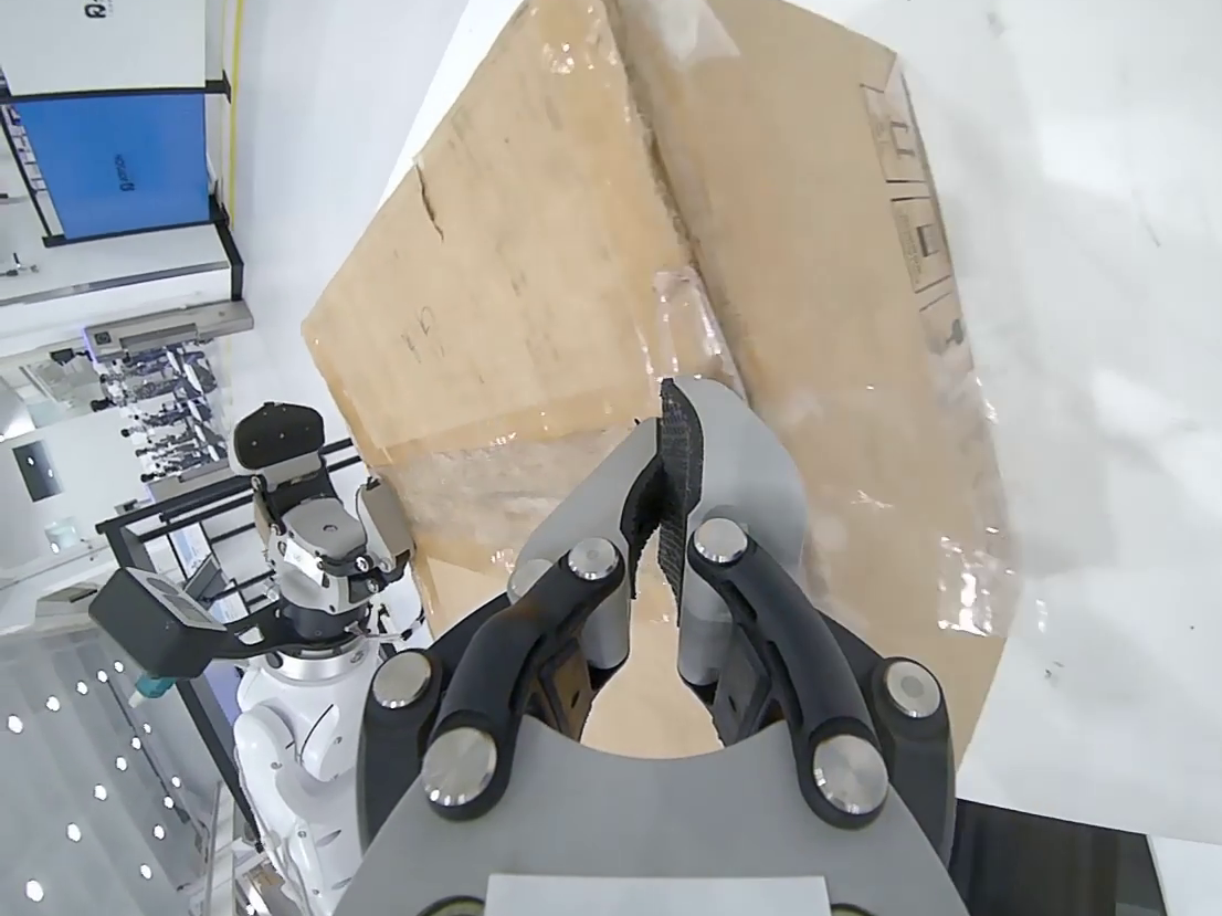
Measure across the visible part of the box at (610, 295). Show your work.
Real size ≈ 25.2 cm
Opposite edges: (363, 235), (976, 386)
Size in pixels = √((976 − 363)² + (386 − 235)²) = 631 px
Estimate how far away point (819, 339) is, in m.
0.15
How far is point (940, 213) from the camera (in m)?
0.21
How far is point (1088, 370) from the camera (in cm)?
19.1
